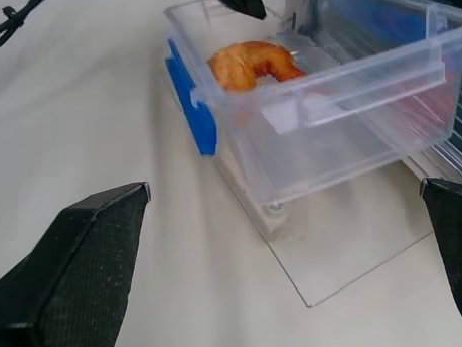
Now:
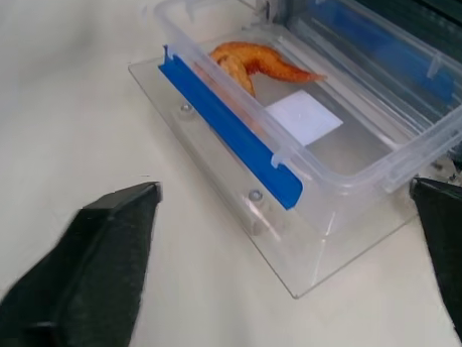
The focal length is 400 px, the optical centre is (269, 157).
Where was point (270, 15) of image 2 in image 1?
[295, 26]
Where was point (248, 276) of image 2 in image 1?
[265, 282]
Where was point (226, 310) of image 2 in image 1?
[243, 313]
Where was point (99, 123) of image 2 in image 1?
[126, 123]
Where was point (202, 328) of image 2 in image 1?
[220, 329]
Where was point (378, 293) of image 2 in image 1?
[390, 306]
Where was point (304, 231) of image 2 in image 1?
[320, 242]
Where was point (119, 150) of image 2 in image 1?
[145, 151]
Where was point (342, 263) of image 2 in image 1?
[356, 275]
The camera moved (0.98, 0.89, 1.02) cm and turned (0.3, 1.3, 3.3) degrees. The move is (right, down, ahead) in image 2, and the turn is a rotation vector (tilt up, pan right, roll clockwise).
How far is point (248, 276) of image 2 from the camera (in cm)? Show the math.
Same point in image 1: (265, 282)
Lens distortion: small
Without the rotation = (265, 282) rotated by (-0.3, -1.3, -3.3) degrees = (263, 285)
Shift in x = 263 - 248 = 15 px
Pixels from centre = 263 - 269 = -6 px
Depth = (focal length × move right - pixels from centre × move ahead) / shift = (400 × 0.98 - (-6) × 1.02) / 15 = (392 - (-6.12)) / 15 = 398.12 / 15 = 26.5 cm
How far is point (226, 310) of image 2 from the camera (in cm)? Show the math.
Same point in image 1: (243, 313)
Lens distortion: small
Without the rotation = (243, 313) rotated by (-0.3, -1.3, -3.3) degrees = (243, 317)
Shift in x = 243 - 226 = 17 px
Pixels from centre = 243 - 269 = -26 px
Depth = (focal length × move right - pixels from centre × move ahead) / shift = (400 × 0.98 - (-26) × 1.02) / 17 = (392 - (-26.52)) / 17 = 418.52 / 17 = 24.6 cm
